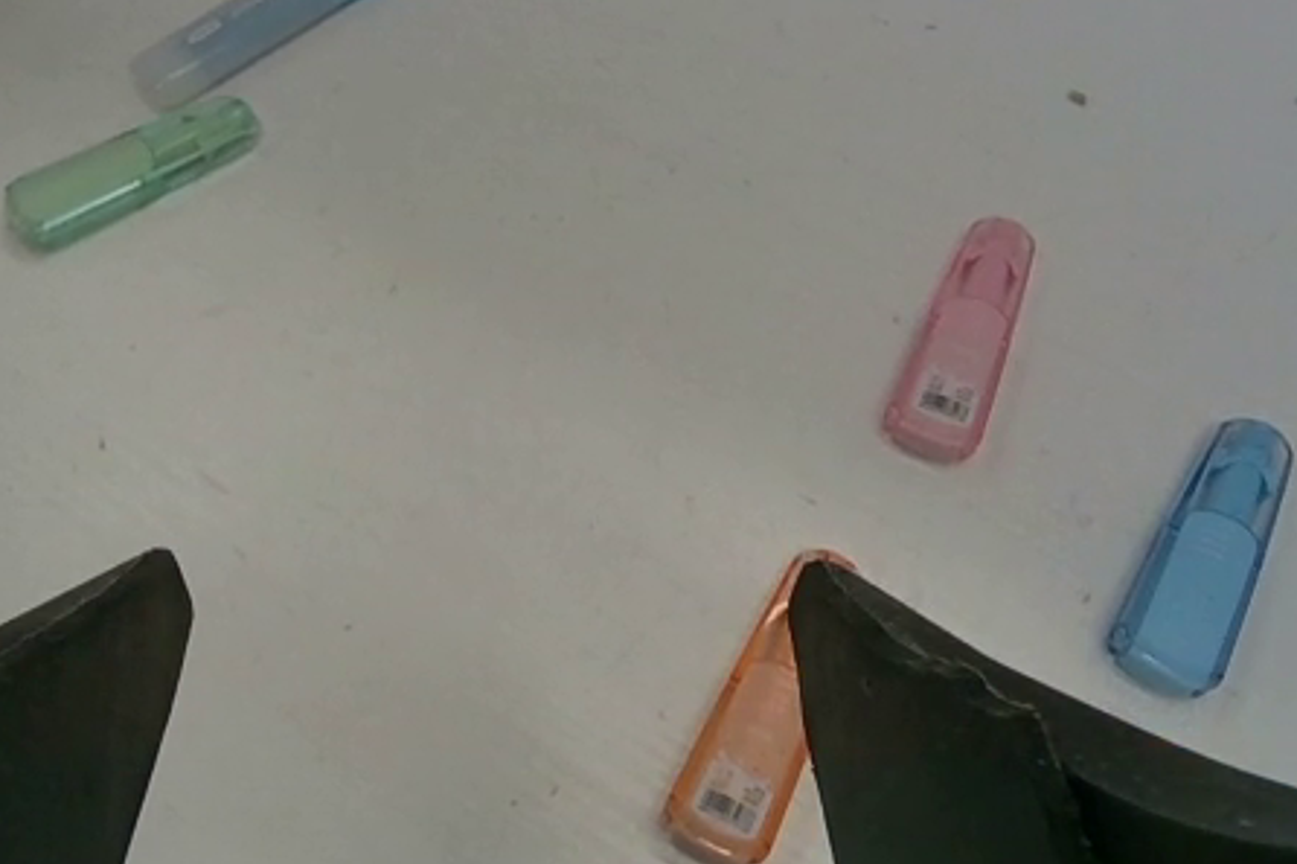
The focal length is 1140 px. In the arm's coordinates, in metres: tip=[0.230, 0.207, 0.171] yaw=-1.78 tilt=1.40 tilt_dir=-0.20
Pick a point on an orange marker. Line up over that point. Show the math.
Orange marker: at (728, 801)
Where the gripper would land: (542, 833)
Error right in the picture ≈ 0.045 m
Error up in the picture ≈ 0.005 m
Picture right, in the arm's axes = (cos(yaw), sin(yaw)) = (cos(-1.78), sin(-1.78)) = (-0.208, -0.978)
Picture up, in the arm's axes = (-sin(yaw), cos(yaw)) = (0.978, -0.208)
Move = error right * picture right + error up * picture up = 0.045 * (-0.208, -0.978) + 0.005 * (0.978, -0.208) = (-0.004, -0.045) m
Goal = tip + move = (0.230, 0.207) + (-0.004, -0.045) = (0.226, 0.162) m
Distance to move = sqrt((-0.004)^2 + (-0.045)^2) = 0.045 m
Lined up already (within 0.02 m)? 0.045 >= 0.02, so no
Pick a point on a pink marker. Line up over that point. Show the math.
Pink marker: at (934, 414)
Where the gripper would land: (542, 833)
Error right in the picture ≈ 0.110 m
Error up in the picture ≈ 0.109 m
Picture right, in the arm's axes = (cos(yaw), sin(yaw)) = (cos(-1.78), sin(-1.78)) = (-0.208, -0.978)
Picture up, in the arm's axes = (-sin(yaw), cos(yaw)) = (0.978, -0.208)
Move = error right * picture right + error up * picture up = 0.110 * (-0.208, -0.978) + 0.109 * (0.978, -0.208) = (0.084, -0.130) m
Goal = tip + move = (0.230, 0.207) + (0.084, -0.130) = (0.314, 0.077) m
Distance to move = sqrt(0.084^2 + (-0.130)^2) = 0.155 m
Lined up already (within 0.02 m)? 0.155 >= 0.02, so no
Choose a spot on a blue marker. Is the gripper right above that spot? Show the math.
Blue marker: at (1187, 603)
Where the gripper would land: (542, 833)
Error right in the picture ≈ 0.165 m
Error up in the picture ≈ 0.054 m
Picture right, in the arm's axes = (cos(yaw), sin(yaw)) = (cos(-1.78), sin(-1.78)) = (-0.208, -0.978)
Picture up, in the arm's axes = (-sin(yaw), cos(yaw)) = (0.978, -0.208)
Move = error right * picture right + error up * picture up = 0.165 * (-0.208, -0.978) + 0.054 * (0.978, -0.208) = (0.018, -0.173) m
Goal = tip + move = (0.230, 0.207) + (0.018, -0.173) = (0.248, 0.034) m
Distance to move = sqrt(0.018^2 + (-0.173)^2) = 0.174 m
Lined up (within 0.02 m)? 0.174 >= 0.02, so no
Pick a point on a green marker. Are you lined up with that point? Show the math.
Green marker: at (120, 176)
Where the gripper would land: (542, 833)
Error right in the picture ≈ -0.137 m
Error up in the picture ≈ 0.204 m
Picture right, in the arm's axes = (cos(yaw), sin(yaw)) = (cos(-1.78), sin(-1.78)) = (-0.208, -0.978)
Picture up, in the arm's axes = (-sin(yaw), cos(yaw)) = (0.978, -0.208)
Move = error right * picture right + error up * picture up = -0.137 * (-0.208, -0.978) + 0.204 * (0.978, -0.208) = (0.228, 0.092) m
Goal = tip + move = (0.230, 0.207) + (0.228, 0.092) = (0.458, 0.299) m
Distance to move = sqrt(0.228^2 + 0.092^2) = 0.246 m
Lined up (within 0.02 m)? 0.246 >= 0.02, so no
